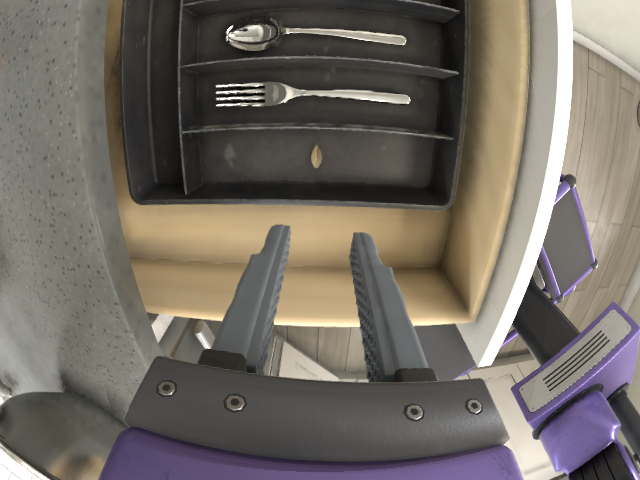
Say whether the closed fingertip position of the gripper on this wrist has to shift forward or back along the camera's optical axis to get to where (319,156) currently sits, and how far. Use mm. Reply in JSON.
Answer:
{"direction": "forward", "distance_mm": 144}

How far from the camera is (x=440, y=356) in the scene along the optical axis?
0.682 meters

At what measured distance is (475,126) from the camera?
10.76 inches

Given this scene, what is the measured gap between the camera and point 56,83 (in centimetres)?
10.8

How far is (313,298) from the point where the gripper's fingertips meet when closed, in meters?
0.160

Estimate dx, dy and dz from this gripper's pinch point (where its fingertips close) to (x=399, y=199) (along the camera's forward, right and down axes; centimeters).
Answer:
(13.0, 8.3, -4.3)

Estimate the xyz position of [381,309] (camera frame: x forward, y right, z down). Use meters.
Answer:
(0.102, 0.022, 0.025)

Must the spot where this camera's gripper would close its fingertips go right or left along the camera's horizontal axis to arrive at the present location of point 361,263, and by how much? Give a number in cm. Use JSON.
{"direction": "right", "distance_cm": 1.8}

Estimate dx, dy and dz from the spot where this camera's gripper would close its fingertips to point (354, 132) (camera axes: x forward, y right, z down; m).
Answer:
(0.137, 0.037, -0.118)

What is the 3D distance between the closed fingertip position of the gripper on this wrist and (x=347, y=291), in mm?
174

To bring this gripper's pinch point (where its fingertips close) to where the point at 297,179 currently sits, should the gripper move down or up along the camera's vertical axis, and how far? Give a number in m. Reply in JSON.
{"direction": "up", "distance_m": 0.069}

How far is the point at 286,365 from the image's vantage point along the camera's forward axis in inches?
44.29

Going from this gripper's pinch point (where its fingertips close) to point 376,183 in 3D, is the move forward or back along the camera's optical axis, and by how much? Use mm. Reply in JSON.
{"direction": "forward", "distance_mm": 161}

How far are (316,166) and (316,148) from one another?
0.067 ft

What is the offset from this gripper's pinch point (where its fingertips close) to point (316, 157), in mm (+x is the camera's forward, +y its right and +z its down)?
(147, -4, -92)

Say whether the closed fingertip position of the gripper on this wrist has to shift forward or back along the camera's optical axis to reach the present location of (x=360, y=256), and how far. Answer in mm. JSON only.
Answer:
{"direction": "back", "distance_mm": 30}

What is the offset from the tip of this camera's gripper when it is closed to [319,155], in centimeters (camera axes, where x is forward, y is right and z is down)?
(14.4, -0.1, -9.3)

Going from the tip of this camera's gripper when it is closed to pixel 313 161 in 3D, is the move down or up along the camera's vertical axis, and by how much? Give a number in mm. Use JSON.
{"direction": "up", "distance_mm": 87}
